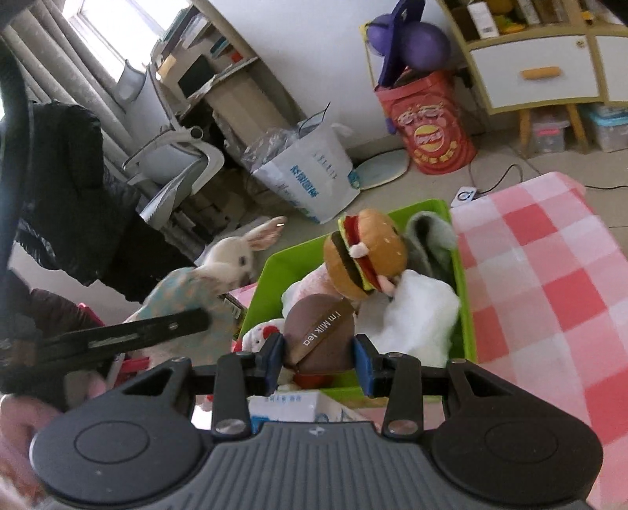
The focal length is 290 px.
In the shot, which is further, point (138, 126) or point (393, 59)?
point (138, 126)

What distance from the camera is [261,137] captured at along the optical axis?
3.369 ft

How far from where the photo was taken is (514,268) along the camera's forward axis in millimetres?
247

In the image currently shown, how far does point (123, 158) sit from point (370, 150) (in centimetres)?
134.2

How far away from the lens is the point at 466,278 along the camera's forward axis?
0.279 meters

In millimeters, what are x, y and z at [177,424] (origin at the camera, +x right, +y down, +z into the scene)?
(-30, 33, 53)

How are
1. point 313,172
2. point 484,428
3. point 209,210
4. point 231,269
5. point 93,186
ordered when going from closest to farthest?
point 484,428 → point 231,269 → point 93,186 → point 313,172 → point 209,210

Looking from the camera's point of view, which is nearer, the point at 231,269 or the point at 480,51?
the point at 231,269

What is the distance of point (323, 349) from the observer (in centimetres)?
12.6

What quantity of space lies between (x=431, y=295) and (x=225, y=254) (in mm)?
175

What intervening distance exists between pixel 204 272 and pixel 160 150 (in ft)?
3.580

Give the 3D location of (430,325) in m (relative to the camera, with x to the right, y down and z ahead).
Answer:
(0.078, 0.035, 0.185)

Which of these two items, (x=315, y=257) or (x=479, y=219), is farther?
(x=315, y=257)

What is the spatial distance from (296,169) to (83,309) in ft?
3.303

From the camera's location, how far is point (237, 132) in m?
1.091

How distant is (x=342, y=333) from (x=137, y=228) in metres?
0.859

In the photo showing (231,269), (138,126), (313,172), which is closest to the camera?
(231,269)

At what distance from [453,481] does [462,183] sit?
37.34 inches

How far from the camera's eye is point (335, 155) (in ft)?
3.409

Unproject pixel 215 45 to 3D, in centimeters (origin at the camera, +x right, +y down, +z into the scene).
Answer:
(-47.7, -108.1, 101.7)

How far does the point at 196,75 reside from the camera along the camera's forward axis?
128.9cm

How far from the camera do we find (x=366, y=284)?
0.242 m

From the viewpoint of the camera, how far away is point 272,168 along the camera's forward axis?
102.2cm
